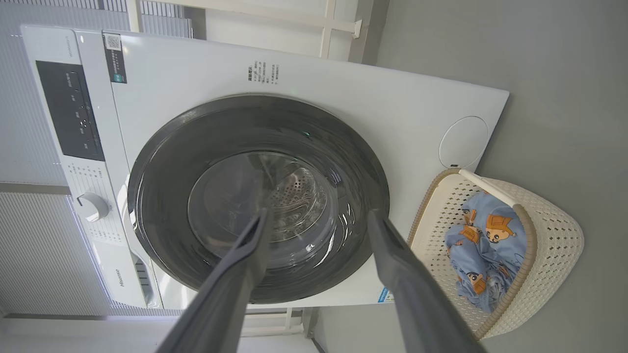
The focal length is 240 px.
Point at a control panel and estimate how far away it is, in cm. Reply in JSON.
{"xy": [71, 113], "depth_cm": 38.7}
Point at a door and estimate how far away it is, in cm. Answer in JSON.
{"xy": [162, 172], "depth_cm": 37.8}
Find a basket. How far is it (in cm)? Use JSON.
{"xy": [554, 236], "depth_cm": 31.3}
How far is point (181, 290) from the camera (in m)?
0.58
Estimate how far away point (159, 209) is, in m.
0.42
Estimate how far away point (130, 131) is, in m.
0.40
